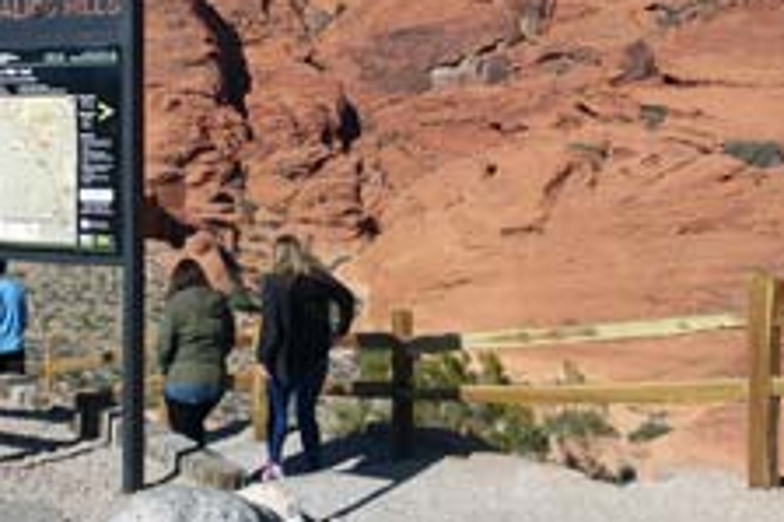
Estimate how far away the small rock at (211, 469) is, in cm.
787.5
